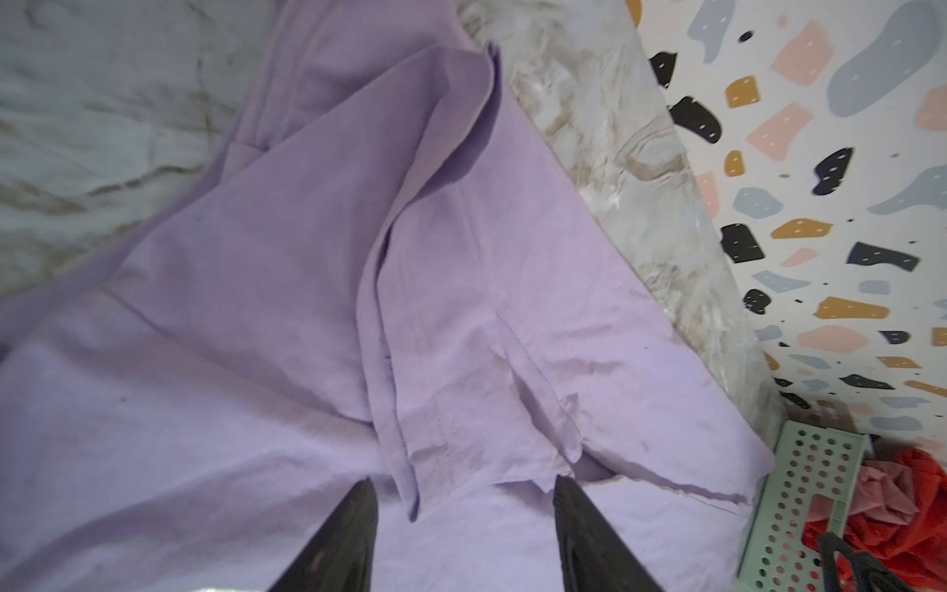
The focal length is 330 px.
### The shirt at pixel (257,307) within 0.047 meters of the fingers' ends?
no

